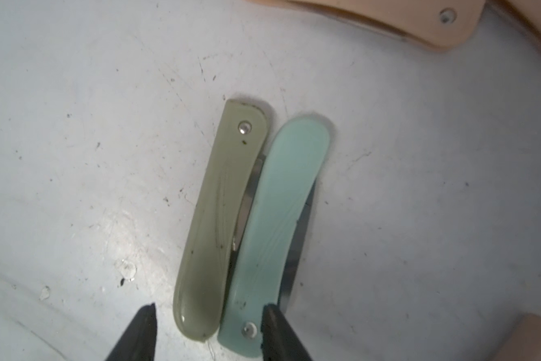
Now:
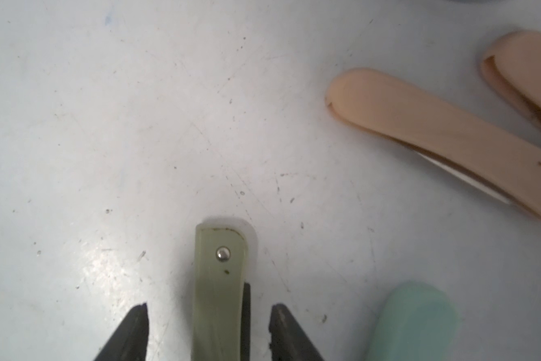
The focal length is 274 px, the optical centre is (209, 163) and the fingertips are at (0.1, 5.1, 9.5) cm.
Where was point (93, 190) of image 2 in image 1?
[56, 101]
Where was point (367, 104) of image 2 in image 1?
out of view
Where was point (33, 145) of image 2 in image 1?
[8, 74]
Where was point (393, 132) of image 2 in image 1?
out of view
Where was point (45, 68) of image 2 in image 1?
[10, 11]
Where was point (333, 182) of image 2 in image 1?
[247, 55]
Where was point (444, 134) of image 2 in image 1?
out of view
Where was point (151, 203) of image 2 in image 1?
[101, 103]
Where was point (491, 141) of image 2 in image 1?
out of view
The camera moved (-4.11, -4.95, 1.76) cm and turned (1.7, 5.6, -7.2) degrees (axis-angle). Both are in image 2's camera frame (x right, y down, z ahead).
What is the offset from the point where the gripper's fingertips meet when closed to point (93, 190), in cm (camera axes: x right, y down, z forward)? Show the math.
Same point in image 1: (56, 101)
Lens distortion: small
Corrected for the turn = (56, 101) rotated by (-1.7, -5.6, 7.2) degrees = (29, 85)
Disparity in y = 85 - 190 = -105 px
Pixels from centre = 85 - 163 = -78 px
Depth = (focal length * move down - pixels from centre * move ahead) / disparity = (274 * (-4.95) - (-78) * 1.76) / (-105) = (-1356.3 - (-137.28)) / (-105) = -1219.02 / (-105) = 11.6 cm
Right of the camera = (x - centre x) * depth / focal length = (93 - 209) * 11.6 / 274 = -4.9 cm
Down from the camera = (y - centre y) * depth / focal length = (190 - 163) * 11.6 / 274 = 1.1 cm
From the fingertips = (right, down, depth) - fingertips = (-4.9, 1.1, 11.6) - (0.1, 5.1, 9.5) = (-5.0, -4.0, 2.1) cm
Between the fingers? no
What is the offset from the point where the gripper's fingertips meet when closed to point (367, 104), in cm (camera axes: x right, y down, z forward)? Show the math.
Same point in image 1: out of view, so can't triangulate
Depth: about 11.1 cm
Right of the camera: about 6.4 cm
Down from the camera: about -2.2 cm
From the fingertips = (right, down, depth) - fingertips = (6.4, -2.2, 11.1) - (0.1, 5.1, 9.5) = (6.3, -7.3, 1.6) cm
Between the fingers? no
